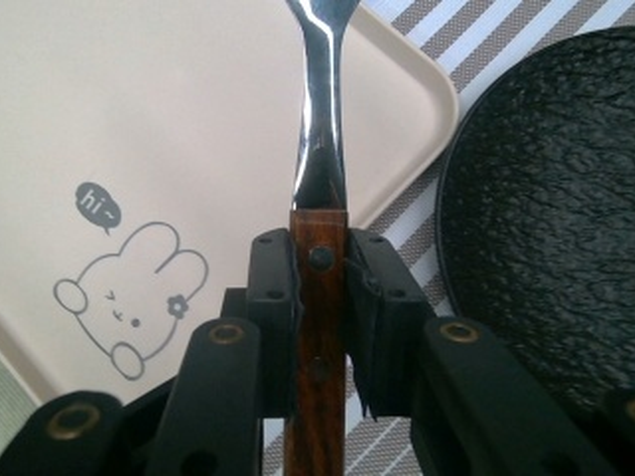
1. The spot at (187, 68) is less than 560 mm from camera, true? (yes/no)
yes
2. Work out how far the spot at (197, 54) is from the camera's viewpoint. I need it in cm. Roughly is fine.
I'd estimate 25 cm.
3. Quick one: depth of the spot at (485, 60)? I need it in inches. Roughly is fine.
The camera is 10 in from the spot at (485, 60).
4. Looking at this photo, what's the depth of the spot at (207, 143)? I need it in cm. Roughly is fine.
About 24 cm.
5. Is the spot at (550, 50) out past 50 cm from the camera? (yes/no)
no
